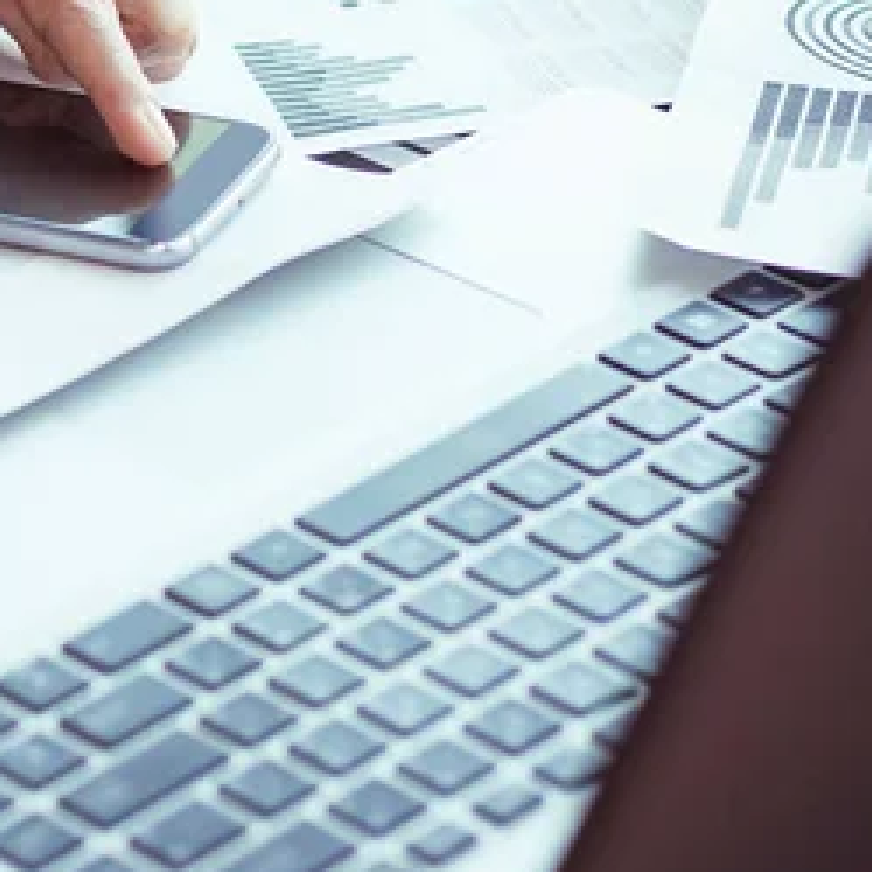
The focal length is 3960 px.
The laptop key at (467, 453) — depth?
88.3 centimetres
